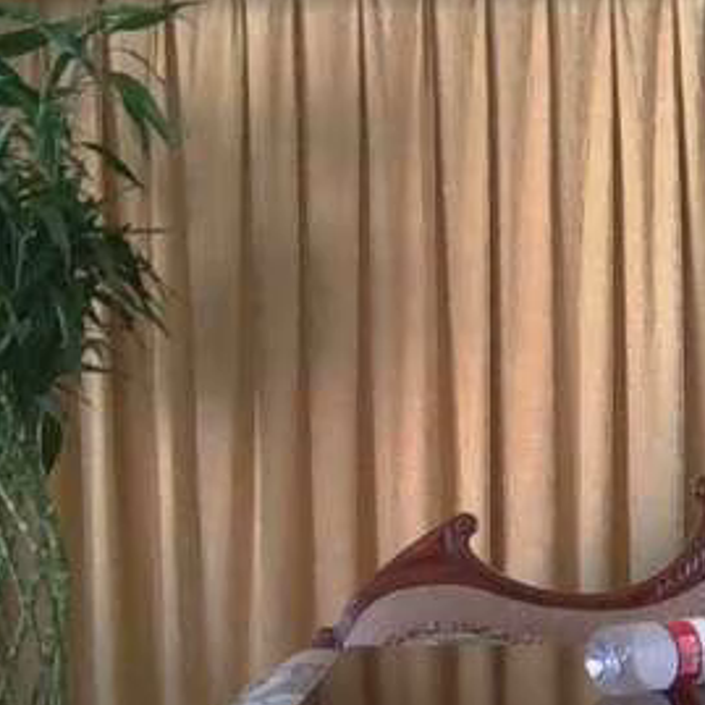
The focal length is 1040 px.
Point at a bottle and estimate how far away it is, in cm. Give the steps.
Location: (630, 659)
Opposite edges: (679, 621), (685, 683)
Apparent size = sqrt((685 - 679)^2 + (683 - 621)^2) = 62 px
Real size ≈ 5.6 cm
Distance = focal length * real size / apparent size = 1040 * 5.6 / 62 = 93.9 cm
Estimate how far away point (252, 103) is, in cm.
283.0
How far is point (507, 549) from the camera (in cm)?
287.2
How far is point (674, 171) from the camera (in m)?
2.789
